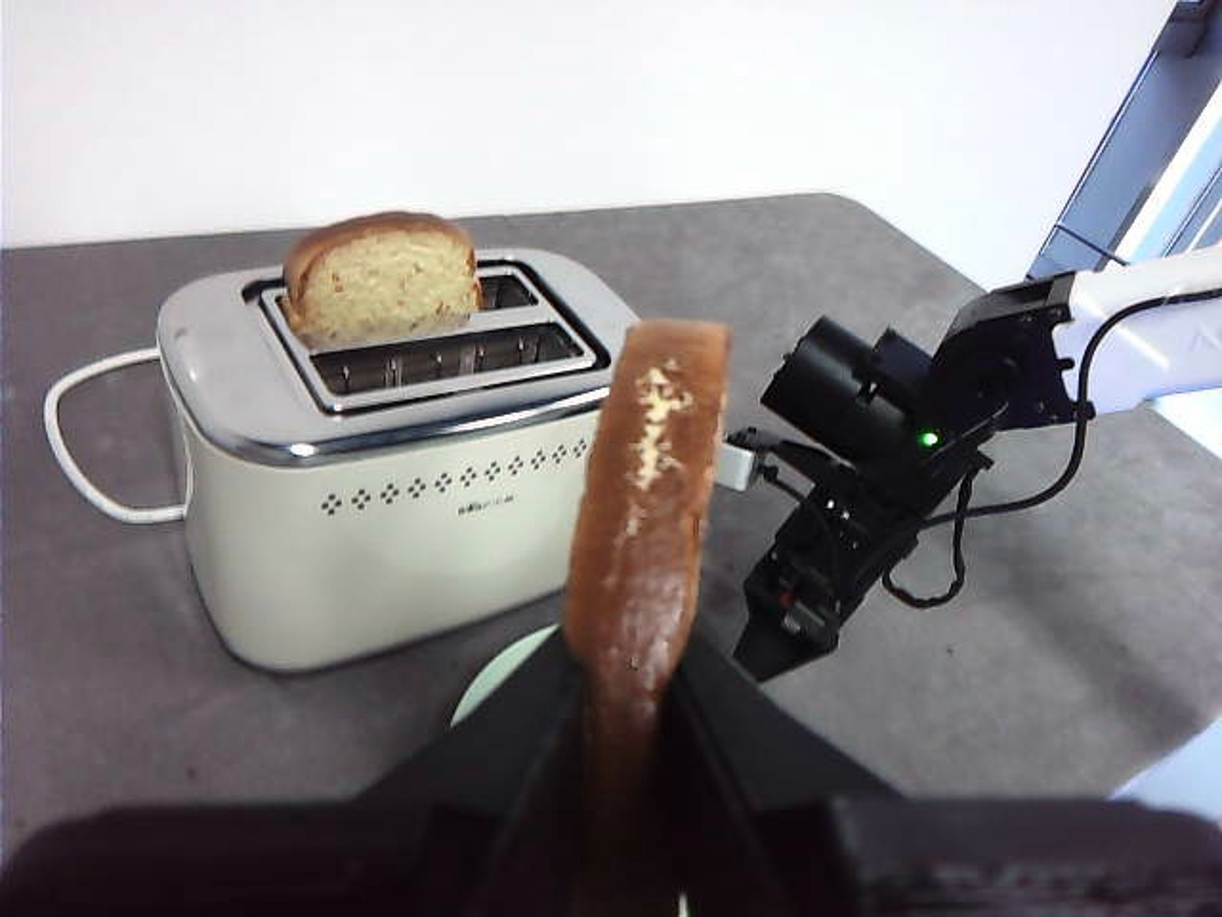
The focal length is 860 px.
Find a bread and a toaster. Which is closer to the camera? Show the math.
Bread: pixel (375, 277), depth: about 45.4 cm
Toaster: pixel (384, 491), depth: about 40.9 cm
Comparison: 40.9 < 45.4
Closer: toaster
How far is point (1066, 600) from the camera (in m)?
0.691
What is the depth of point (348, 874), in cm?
5.2
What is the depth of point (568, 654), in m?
0.111
